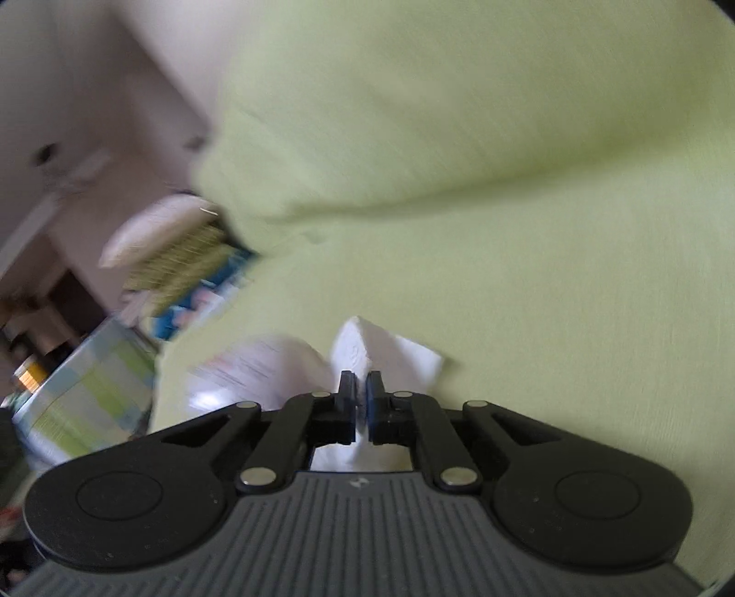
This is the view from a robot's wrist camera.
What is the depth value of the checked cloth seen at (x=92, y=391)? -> around 79.4 cm
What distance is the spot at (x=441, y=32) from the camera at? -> around 24.8 cm
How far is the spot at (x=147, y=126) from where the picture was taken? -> around 250.2 cm
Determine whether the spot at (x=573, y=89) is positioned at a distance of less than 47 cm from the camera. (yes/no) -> yes
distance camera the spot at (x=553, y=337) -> around 17.1 cm
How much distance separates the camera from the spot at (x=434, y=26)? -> around 24.7 cm
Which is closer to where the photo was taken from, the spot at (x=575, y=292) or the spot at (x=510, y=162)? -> the spot at (x=575, y=292)
